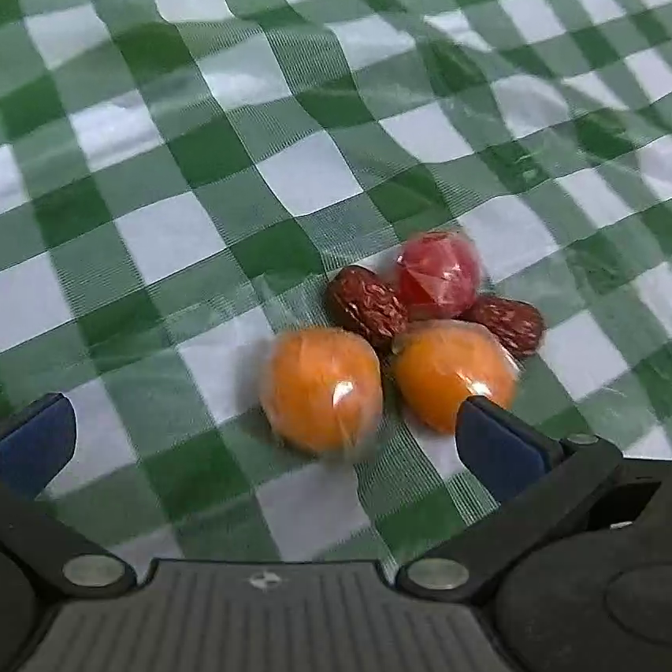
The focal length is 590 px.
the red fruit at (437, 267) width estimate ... 31 mm.
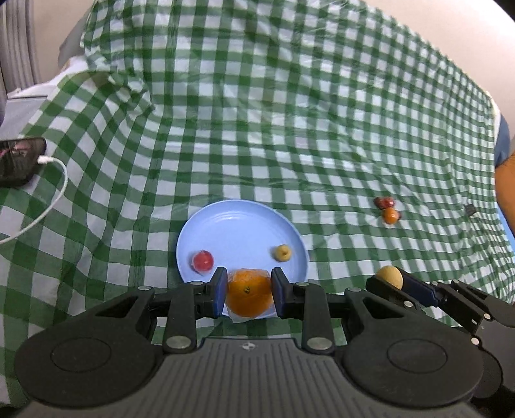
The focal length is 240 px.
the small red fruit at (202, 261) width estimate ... 31 mm.
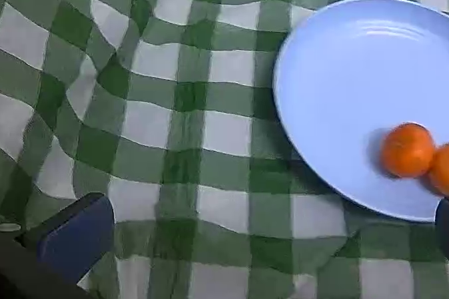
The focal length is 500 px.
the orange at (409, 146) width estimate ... 37 mm.
